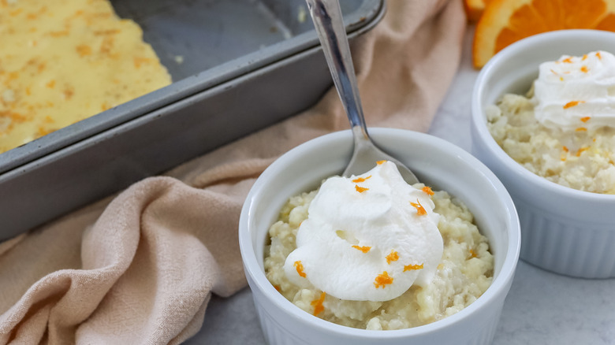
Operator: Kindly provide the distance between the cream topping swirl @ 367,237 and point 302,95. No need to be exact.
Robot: 11 centimeters
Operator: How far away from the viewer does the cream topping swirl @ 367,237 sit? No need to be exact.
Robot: 33 centimeters
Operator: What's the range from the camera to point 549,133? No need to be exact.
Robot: 38 centimeters
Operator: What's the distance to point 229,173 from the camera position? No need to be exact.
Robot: 41 centimeters
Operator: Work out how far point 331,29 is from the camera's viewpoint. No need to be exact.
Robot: 36 centimeters
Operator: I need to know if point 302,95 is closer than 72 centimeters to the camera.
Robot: yes
